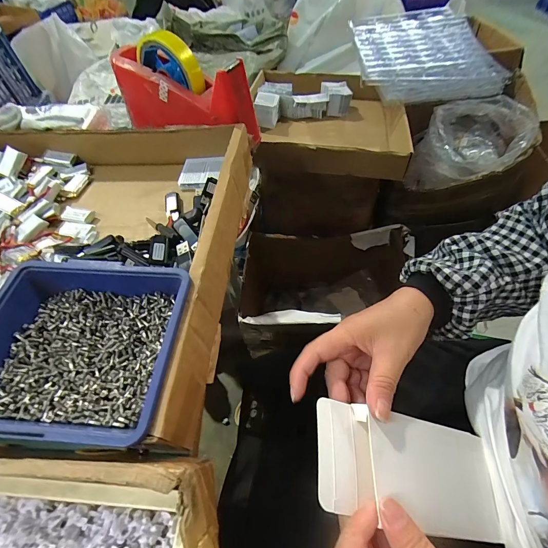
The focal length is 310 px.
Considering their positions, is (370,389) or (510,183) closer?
(370,389)

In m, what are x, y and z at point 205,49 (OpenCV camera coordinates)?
(-0.271, -0.890, 1.210)

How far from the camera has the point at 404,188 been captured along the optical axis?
711 millimetres

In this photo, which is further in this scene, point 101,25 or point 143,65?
point 101,25

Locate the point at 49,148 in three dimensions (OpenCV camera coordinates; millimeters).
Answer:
(-302, -169, 413)

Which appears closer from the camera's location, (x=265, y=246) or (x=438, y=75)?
(x=438, y=75)

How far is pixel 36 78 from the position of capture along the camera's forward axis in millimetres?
1521

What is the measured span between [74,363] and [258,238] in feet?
2.089

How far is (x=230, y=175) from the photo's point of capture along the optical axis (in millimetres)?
318

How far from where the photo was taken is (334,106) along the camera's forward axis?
781 mm

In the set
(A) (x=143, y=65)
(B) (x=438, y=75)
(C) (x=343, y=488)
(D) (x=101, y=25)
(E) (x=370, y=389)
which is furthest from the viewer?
(D) (x=101, y=25)

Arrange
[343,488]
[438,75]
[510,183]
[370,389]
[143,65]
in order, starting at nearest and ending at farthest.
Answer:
[343,488] → [370,389] → [143,65] → [438,75] → [510,183]

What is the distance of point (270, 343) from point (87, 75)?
44.68 inches

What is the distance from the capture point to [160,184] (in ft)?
1.290

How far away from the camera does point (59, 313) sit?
24.6 cm

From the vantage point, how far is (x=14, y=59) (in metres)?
1.292

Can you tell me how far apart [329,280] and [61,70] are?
1.633 meters

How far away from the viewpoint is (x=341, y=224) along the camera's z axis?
2.858 feet

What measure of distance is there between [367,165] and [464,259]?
363 millimetres

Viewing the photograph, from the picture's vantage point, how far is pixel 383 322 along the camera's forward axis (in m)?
0.248

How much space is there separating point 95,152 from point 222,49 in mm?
1037

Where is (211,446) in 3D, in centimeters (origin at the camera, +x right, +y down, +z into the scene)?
(-17.9, 49.2, 87.9)

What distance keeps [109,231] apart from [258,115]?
498 mm
